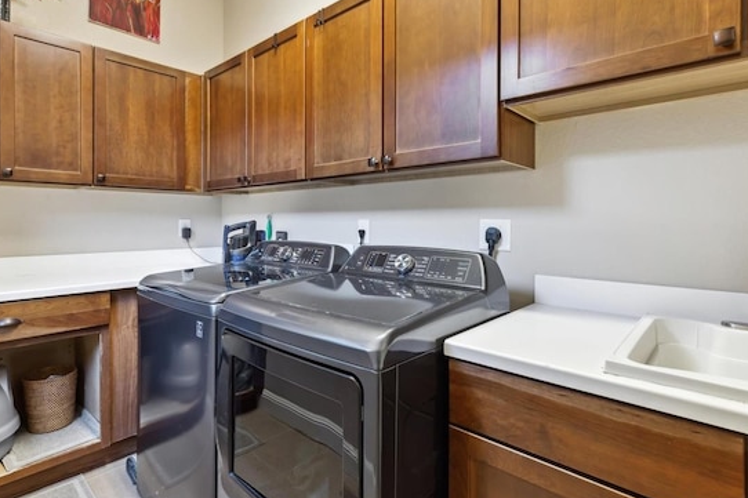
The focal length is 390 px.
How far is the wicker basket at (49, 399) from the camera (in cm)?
189.6
